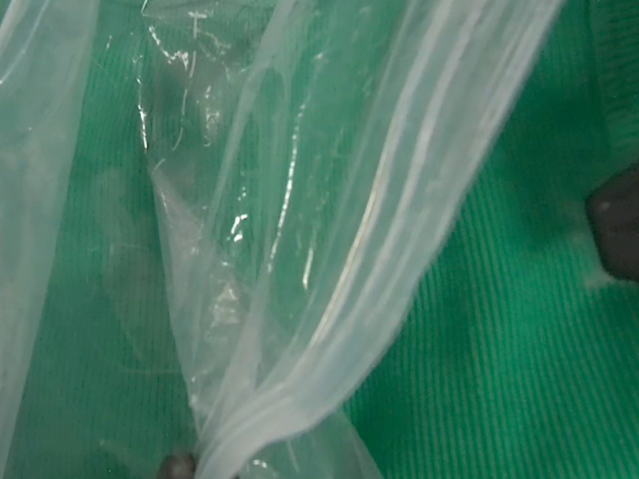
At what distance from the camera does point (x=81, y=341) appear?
Somewhere near 113 mm.
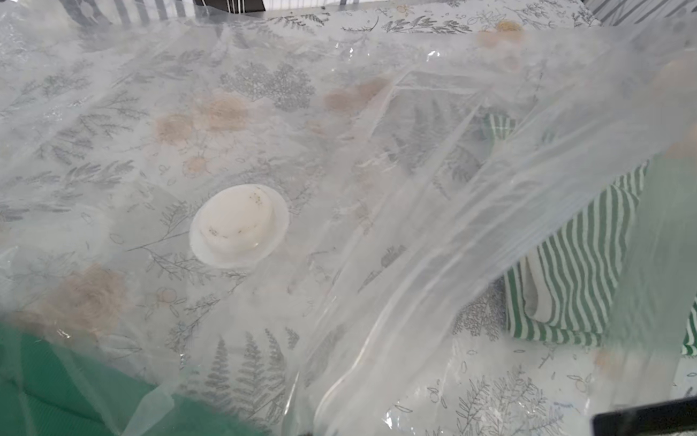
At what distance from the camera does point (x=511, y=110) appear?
Somewhere near 386 mm.
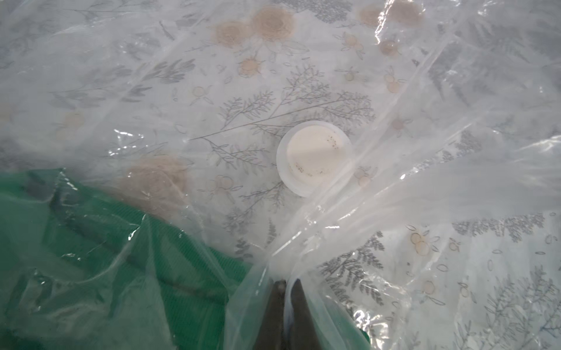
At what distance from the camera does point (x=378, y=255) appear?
Somewhere near 133 mm.
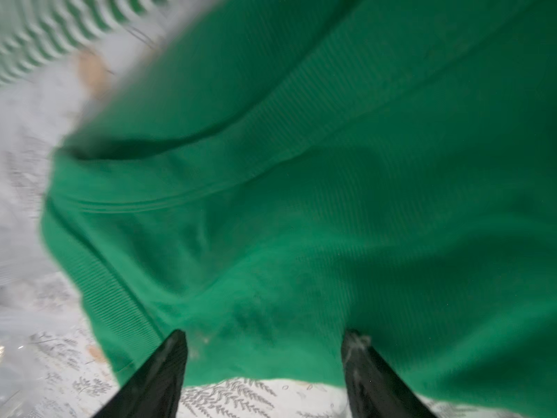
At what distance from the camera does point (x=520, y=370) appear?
Somewhere near 93 mm.
